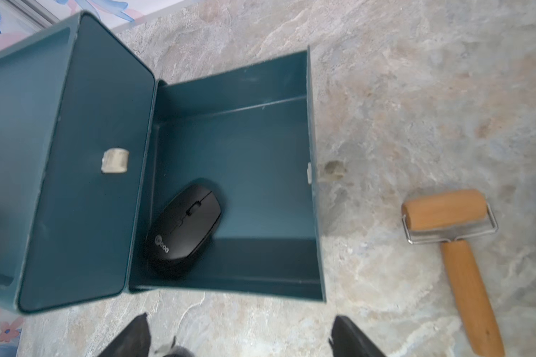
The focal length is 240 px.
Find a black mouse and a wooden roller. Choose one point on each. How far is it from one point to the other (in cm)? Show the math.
Black mouse: pixel (186, 224), depth ≈ 23.9 cm
Wooden roller: pixel (441, 211), depth ≈ 22.8 cm
Gap in the image plane ≈ 24.6 cm
Depth gap = 23.9 - 22.8 = 1.1 cm
Straight-line distance = √(gap in the image plane² + depth gap²) = √(24.6² + 1.1²) = 24.6 cm
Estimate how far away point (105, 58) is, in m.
0.180
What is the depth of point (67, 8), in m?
0.534
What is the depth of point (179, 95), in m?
0.252
